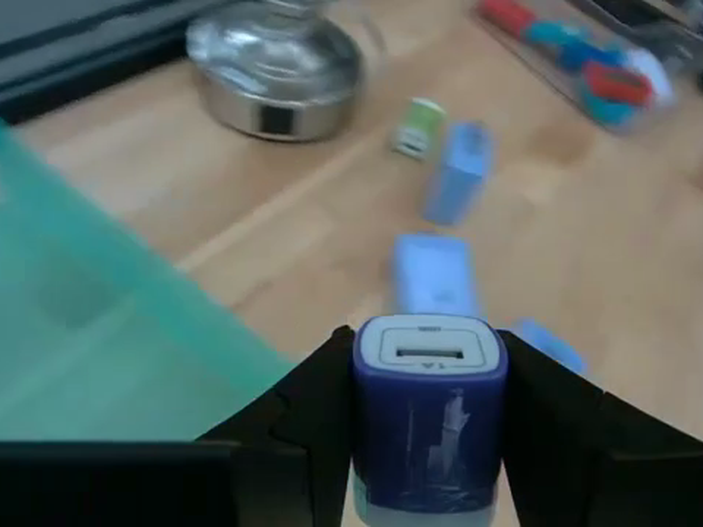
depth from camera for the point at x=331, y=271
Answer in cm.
That's 30 cm.
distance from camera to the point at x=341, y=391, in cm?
Roughly 8 cm.
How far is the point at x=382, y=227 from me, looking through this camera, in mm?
Around 326 mm.
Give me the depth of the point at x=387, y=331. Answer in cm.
The camera is 9 cm from the point at x=387, y=331.
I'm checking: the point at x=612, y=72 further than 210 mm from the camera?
Yep
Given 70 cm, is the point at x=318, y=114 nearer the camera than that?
Yep
